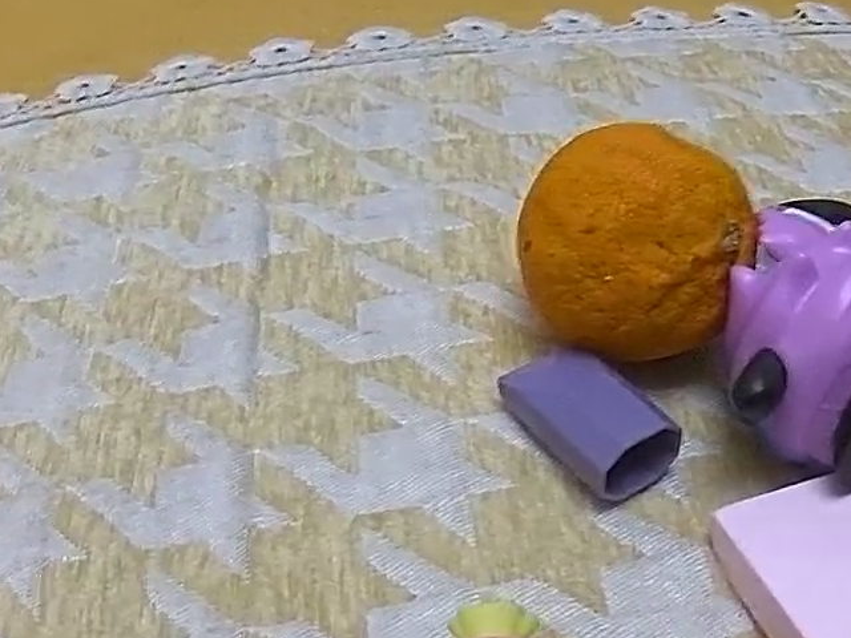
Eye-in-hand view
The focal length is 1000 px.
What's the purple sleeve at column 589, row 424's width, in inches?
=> 0.9
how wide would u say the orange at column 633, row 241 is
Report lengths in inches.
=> 1.8
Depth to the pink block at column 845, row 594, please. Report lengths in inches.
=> 6.9
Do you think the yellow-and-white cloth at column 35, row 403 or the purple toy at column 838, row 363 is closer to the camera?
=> purple toy
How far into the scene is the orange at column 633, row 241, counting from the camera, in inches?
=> 7.7
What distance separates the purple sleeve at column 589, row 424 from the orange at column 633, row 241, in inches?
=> 1.5
